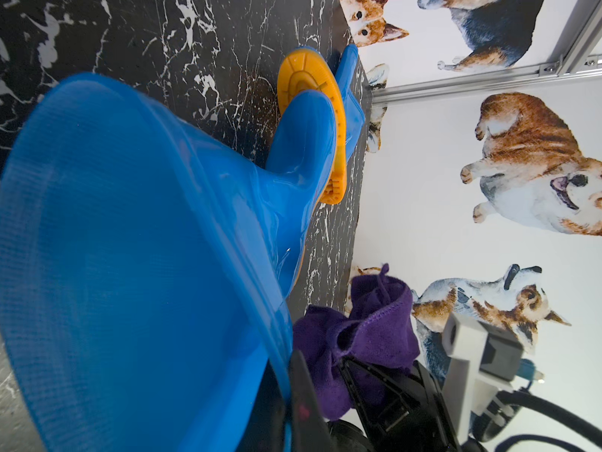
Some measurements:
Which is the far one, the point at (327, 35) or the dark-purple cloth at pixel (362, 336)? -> the point at (327, 35)
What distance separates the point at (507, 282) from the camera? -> 0.615 m
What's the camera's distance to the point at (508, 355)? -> 0.215 m
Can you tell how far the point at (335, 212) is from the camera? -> 0.577 m
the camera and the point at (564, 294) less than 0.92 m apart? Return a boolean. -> true
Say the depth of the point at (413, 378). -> 0.250 m
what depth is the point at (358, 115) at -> 0.560 m
